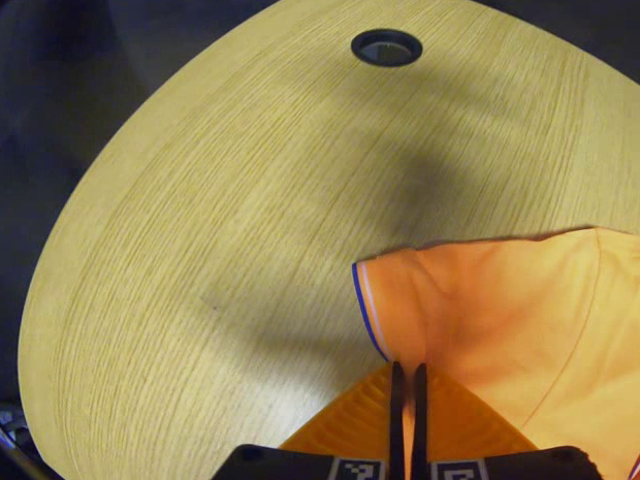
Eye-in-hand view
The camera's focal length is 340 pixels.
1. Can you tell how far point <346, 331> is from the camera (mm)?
171 mm.
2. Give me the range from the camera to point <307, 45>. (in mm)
235 mm.
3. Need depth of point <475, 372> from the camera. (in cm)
14.8 cm.
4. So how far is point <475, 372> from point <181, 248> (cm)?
19.0 cm.
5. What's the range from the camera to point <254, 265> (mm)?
188 mm.
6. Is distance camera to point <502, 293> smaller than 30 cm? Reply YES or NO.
YES.
